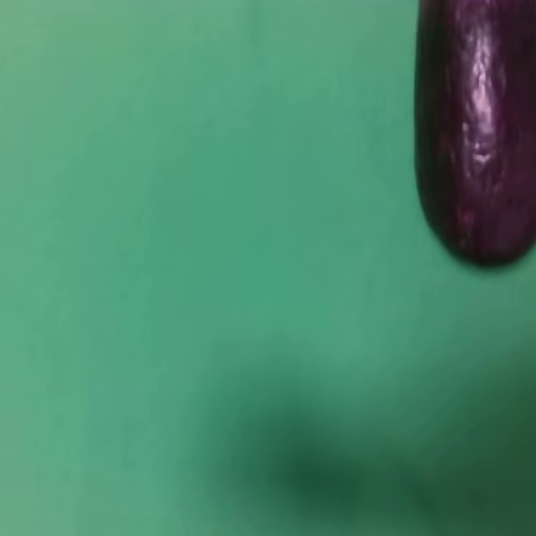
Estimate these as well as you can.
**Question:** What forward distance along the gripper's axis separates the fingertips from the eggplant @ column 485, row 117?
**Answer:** 5.6 inches

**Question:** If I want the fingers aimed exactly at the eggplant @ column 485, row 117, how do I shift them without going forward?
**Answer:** 2.8 inches right; 1.3 inches up

